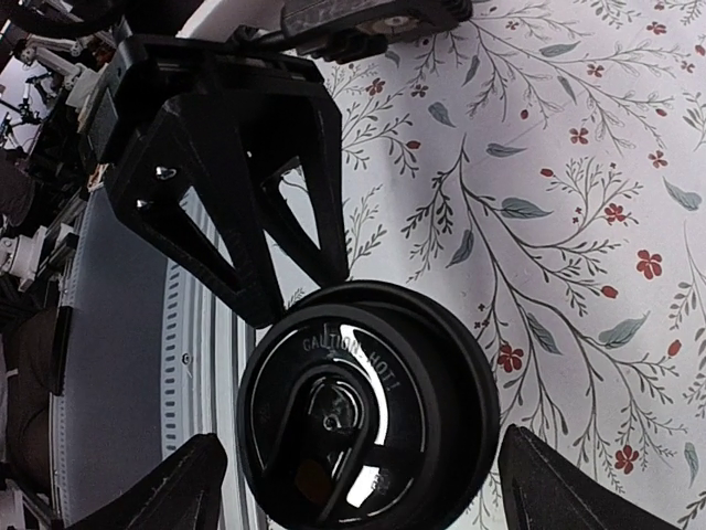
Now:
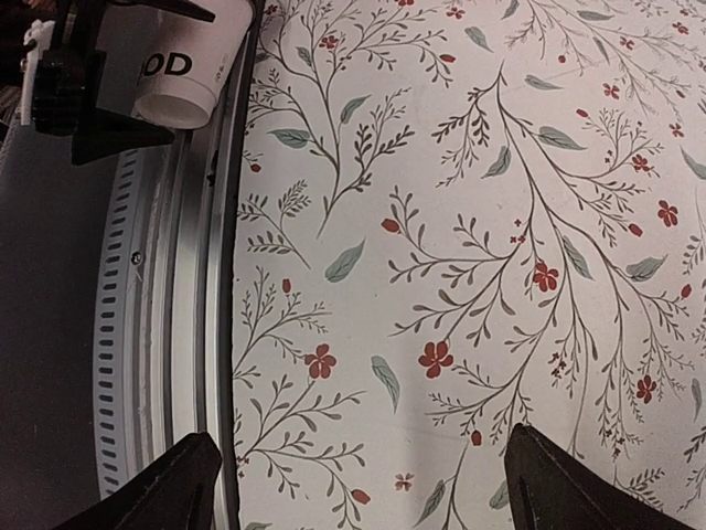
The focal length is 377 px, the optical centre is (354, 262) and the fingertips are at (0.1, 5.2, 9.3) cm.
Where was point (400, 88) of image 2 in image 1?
[373, 187]
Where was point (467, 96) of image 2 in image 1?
[431, 183]
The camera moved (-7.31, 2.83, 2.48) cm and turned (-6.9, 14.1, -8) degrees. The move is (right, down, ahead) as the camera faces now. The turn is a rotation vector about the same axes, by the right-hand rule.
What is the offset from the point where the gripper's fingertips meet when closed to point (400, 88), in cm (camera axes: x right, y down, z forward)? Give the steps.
In image 1: (373, 187)
Lens distortion: large, but it mostly cancels out here
Without the rotation = (373, 187) rotated by (6.9, -14.1, 8) degrees = (293, 134)
Parallax in x = 293 − 400 = -107 px
Pixels from centre = 293 − 354 = -61 px
Depth = (focal length × move right − pixels from centre × move ahead) ÷ parallax = (377 × (-7.31) − (-61) × 2.48) ÷ (-107) = (-2755.87 − (-151.28)) ÷ (-107) = -2604.59 ÷ (-107) = 24.3 cm
Right of the camera ≈ 3.2 cm
Down from the camera ≈ -12.2 cm
From the fingertips = (right, down, depth) − fingertips = (3.2, -12.2, 24.3) − (0.1, 5.2, 9.3) = (3.1, -17.4, 15.0) cm
Between the fingers? no
